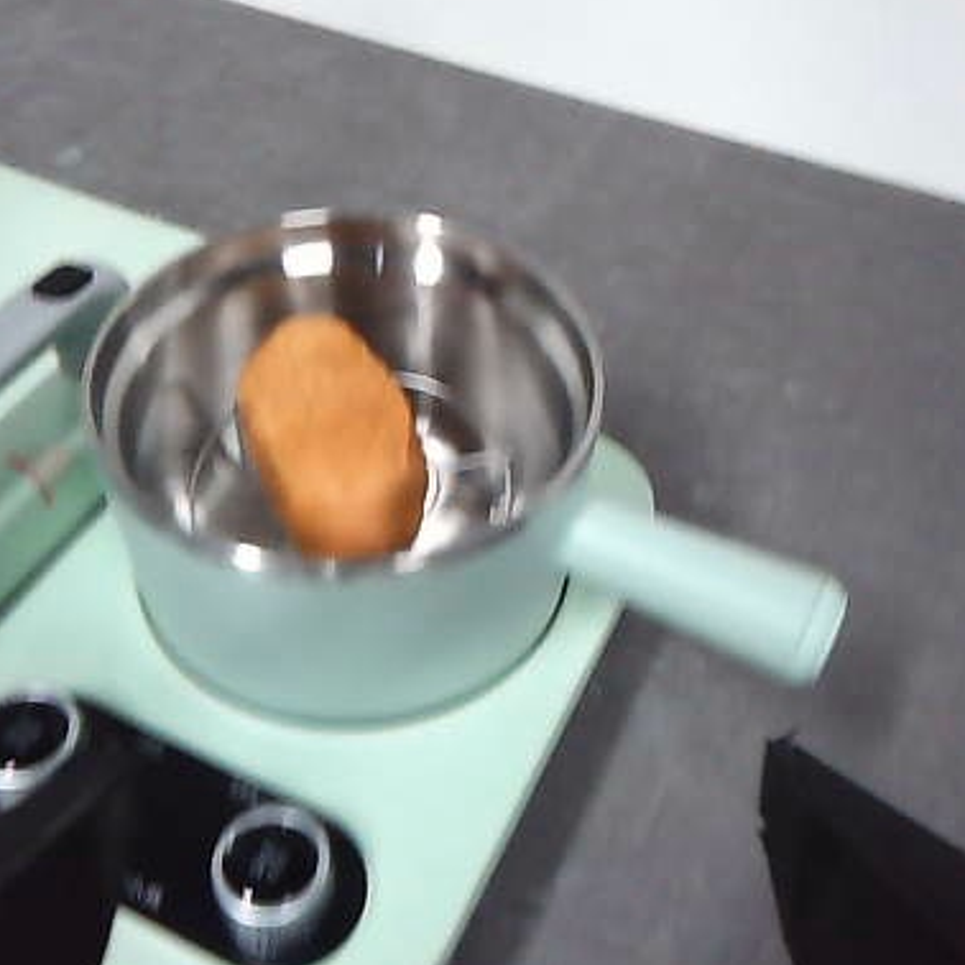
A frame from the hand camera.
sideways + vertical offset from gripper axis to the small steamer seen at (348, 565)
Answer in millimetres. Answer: 26 to the left / 54 down
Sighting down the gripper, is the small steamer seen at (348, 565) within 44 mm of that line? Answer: No
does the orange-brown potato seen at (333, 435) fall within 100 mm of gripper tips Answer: No
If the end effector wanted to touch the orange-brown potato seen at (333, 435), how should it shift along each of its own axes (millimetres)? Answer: 33 to the left / 31 down / 219 forward
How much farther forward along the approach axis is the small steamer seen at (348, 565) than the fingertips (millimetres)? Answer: 176
